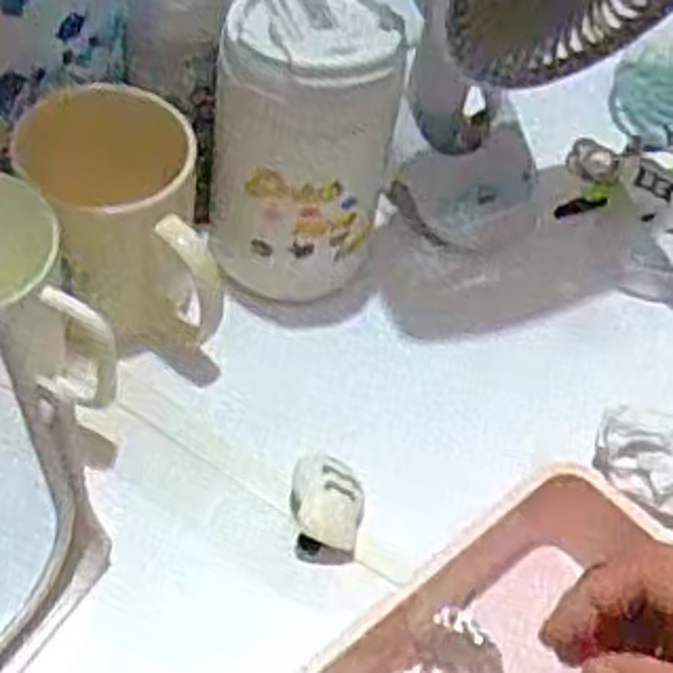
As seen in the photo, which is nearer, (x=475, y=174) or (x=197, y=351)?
(x=197, y=351)

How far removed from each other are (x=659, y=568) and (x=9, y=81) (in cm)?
37.2

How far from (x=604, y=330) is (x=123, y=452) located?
0.858ft

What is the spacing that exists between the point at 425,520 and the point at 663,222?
0.227 meters

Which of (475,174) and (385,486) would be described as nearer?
(385,486)

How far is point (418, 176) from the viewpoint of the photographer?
638 millimetres

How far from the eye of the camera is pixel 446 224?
25.58 inches

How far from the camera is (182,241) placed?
544mm

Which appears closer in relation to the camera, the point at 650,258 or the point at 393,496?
the point at 393,496

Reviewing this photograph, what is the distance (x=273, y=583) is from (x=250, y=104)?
0.710 feet

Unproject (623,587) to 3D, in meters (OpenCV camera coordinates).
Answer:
(0.100, 0.087, 0.413)

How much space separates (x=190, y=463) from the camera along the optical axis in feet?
1.842

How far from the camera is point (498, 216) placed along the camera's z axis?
651mm

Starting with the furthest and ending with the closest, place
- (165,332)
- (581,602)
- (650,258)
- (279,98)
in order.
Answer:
(650,258)
(165,332)
(279,98)
(581,602)

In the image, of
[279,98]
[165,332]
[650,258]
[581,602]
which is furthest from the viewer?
[650,258]

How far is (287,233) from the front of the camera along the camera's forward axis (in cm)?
58.1

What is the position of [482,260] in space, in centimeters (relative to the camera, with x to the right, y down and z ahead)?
(8.1, -4.2, 65.5)

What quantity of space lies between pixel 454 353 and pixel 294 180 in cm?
13.5

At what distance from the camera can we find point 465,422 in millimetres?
606

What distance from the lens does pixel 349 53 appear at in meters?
0.513

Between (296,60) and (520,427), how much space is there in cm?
22.2

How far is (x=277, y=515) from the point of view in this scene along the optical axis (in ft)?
1.812

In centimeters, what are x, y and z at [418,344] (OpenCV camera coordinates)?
(4.3, 0.4, 62.2)
